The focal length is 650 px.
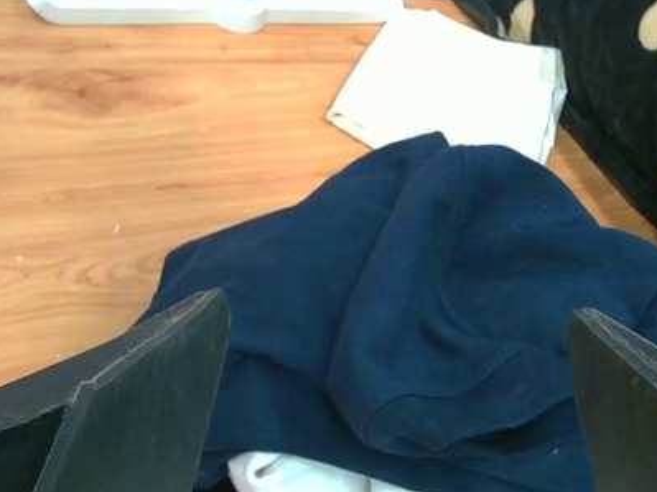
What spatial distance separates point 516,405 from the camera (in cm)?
21.6

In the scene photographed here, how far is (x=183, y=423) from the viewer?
126mm

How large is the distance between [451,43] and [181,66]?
296 millimetres

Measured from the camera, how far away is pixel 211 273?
0.312 m

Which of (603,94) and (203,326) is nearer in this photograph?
(203,326)

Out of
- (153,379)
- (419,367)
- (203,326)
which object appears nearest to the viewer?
(153,379)

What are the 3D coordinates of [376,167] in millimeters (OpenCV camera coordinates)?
(27, -43, 353)

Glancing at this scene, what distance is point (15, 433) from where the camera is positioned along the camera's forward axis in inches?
2.92

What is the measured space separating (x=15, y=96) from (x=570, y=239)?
0.443 meters

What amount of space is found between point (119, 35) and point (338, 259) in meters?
0.416

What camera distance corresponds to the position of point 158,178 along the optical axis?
0.518 m

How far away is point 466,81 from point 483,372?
0.502m

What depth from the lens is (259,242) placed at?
1.030ft

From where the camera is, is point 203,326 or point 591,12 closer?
point 203,326

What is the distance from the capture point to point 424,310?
262 mm

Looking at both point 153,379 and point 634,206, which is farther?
point 634,206

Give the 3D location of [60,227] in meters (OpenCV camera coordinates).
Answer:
(-0.187, -0.013, 0.472)

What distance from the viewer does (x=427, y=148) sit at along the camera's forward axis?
355mm

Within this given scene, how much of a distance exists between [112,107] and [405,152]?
0.298 meters

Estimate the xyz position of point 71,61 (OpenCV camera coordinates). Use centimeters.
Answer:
(-21.6, -15.6, 56.6)

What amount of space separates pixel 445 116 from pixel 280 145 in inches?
6.78

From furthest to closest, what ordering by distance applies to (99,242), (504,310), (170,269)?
(99,242)
(170,269)
(504,310)

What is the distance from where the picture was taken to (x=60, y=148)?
0.511 meters
